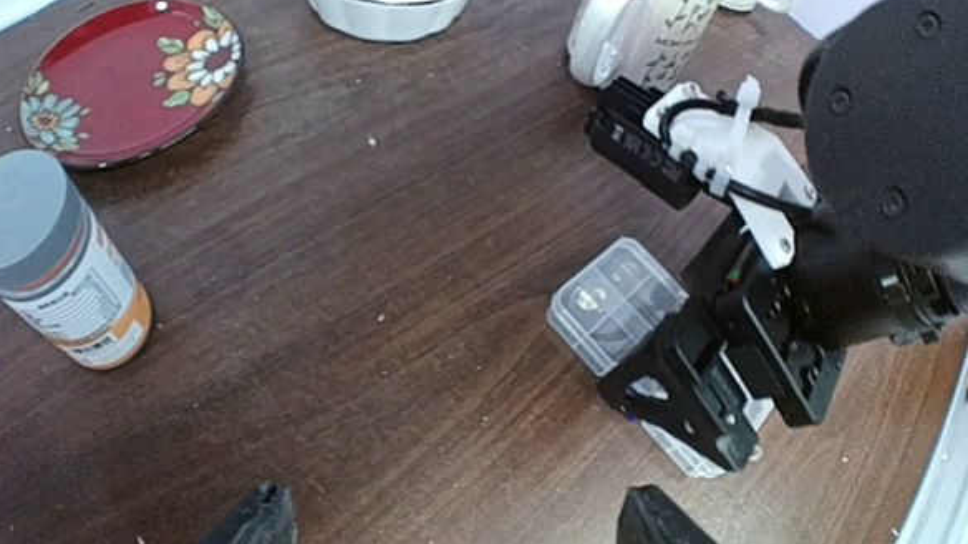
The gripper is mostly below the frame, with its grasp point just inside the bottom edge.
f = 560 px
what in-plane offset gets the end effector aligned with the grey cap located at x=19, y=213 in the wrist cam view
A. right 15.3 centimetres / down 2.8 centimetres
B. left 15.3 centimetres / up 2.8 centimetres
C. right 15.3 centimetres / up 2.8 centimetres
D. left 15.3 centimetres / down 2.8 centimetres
B.

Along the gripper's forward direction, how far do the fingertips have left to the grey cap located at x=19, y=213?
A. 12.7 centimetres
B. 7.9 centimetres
B.

